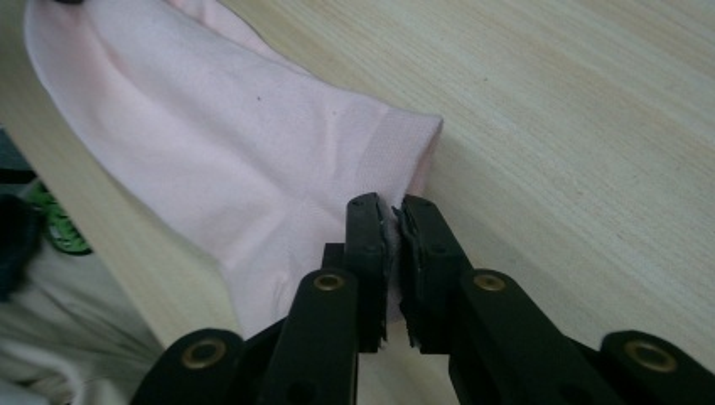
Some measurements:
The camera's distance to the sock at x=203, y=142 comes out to 0.14 meters.
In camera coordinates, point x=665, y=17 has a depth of 0.14 meters.
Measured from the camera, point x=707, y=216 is 0.12 meters away.
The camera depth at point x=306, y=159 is 0.12 meters.
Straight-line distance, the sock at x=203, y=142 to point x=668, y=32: 0.18 meters.
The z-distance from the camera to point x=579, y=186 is 0.13 meters.
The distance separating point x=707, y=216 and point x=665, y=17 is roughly 0.08 meters.
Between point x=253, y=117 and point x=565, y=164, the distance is 0.11 meters.
